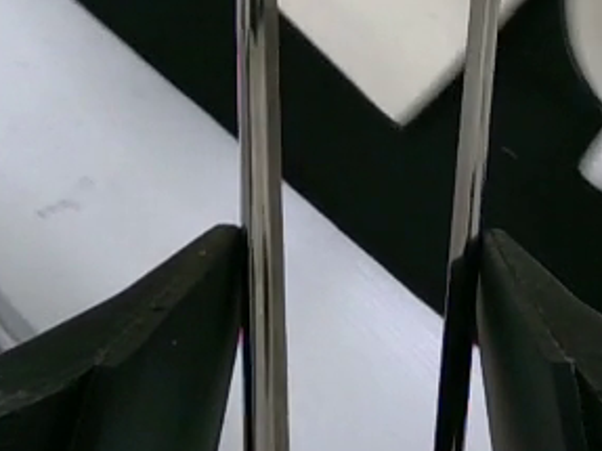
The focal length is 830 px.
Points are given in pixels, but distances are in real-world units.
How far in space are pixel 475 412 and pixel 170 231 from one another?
0.549 ft

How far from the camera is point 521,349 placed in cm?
9.9

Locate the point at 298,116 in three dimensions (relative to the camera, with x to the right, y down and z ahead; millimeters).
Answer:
(-1, -48, 359)

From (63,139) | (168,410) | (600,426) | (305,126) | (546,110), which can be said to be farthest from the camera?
(63,139)

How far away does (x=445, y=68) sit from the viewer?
0.32 metres

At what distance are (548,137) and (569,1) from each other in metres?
0.07

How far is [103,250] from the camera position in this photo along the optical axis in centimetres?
43.4

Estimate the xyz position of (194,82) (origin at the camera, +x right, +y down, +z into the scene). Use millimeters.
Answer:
(-49, -66, 382)

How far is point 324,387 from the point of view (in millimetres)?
388

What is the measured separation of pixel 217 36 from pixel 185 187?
7.6 cm

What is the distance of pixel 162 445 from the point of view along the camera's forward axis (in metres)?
0.10

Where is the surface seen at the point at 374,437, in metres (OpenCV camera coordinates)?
(0.034, 0.095, 0.380)

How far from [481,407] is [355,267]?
0.08 metres

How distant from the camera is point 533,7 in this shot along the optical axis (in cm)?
30.4

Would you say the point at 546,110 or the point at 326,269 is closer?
the point at 546,110

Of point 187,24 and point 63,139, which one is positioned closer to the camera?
point 187,24

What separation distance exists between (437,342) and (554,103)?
116mm

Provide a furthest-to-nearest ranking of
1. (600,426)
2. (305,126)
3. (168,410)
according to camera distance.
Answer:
(305,126) → (168,410) → (600,426)

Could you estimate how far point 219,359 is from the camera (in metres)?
0.13

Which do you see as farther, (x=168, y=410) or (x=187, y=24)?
(x=187, y=24)

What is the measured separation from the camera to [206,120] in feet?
1.29

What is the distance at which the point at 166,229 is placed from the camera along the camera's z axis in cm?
41.4

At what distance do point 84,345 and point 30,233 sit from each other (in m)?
0.38
